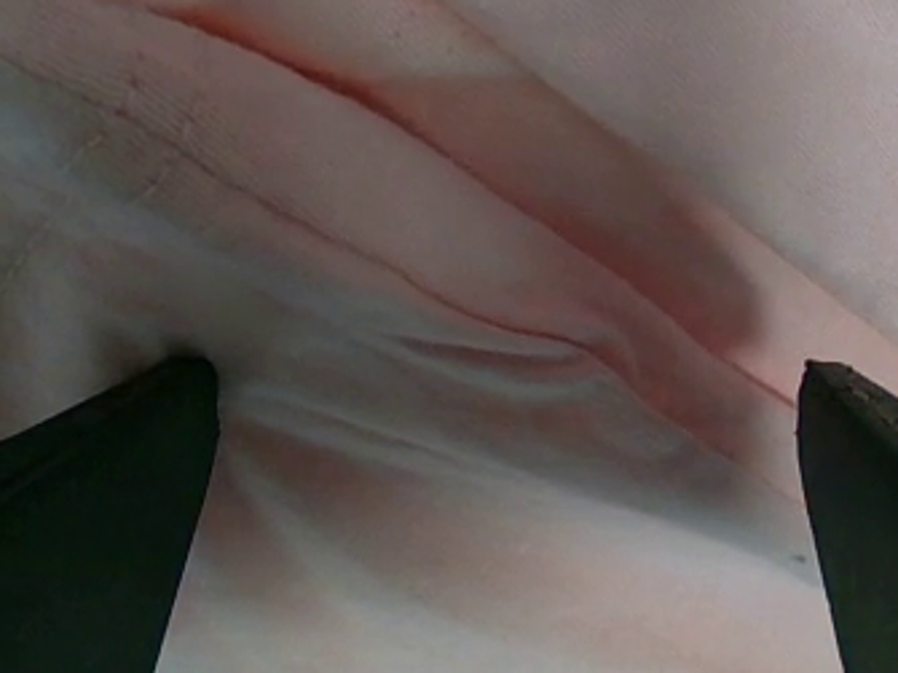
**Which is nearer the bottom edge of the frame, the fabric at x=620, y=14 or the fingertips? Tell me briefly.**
The fingertips are closer to the bottom edge than the fabric at x=620, y=14.

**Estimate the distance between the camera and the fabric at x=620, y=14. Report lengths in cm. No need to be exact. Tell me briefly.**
The camera is 14 centimeters from the fabric.

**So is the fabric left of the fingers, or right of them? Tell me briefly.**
Easy: right.

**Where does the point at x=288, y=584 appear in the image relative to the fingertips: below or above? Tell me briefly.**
In the image, the point at x=288, y=584 is below the fingertips.

